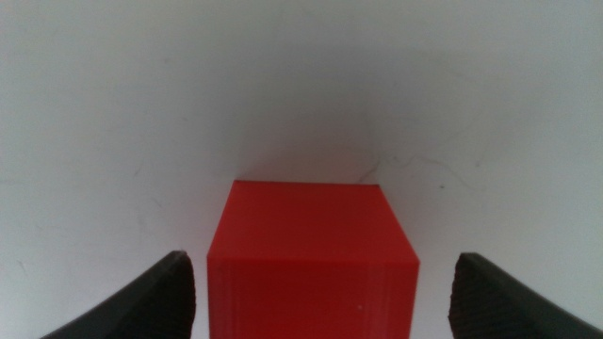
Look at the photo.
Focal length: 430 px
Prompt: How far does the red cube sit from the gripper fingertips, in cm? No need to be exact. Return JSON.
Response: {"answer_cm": 2}

